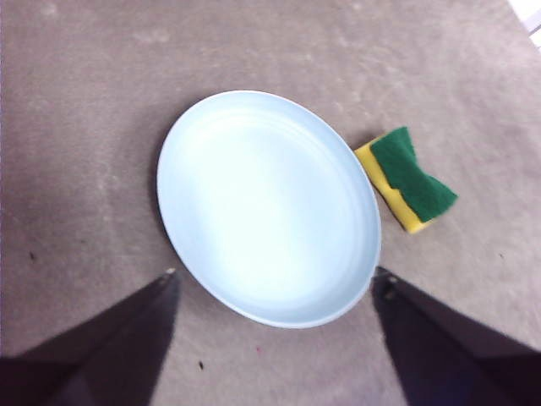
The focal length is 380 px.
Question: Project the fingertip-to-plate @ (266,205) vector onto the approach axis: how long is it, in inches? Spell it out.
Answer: eight inches

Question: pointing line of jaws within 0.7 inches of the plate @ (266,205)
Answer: nope

